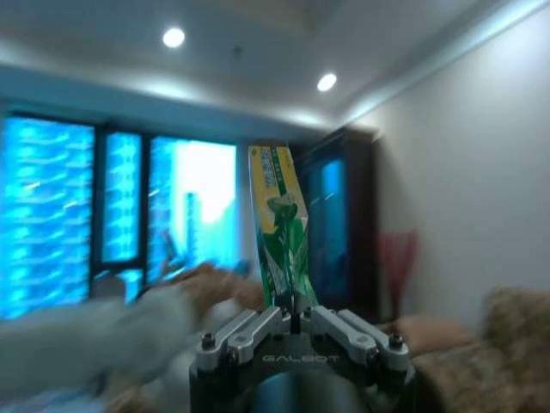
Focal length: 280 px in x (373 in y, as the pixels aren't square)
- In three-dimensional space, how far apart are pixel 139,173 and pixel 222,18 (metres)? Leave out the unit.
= 2.18
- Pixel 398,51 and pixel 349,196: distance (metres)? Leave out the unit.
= 1.15
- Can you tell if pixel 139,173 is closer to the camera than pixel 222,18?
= Nope.
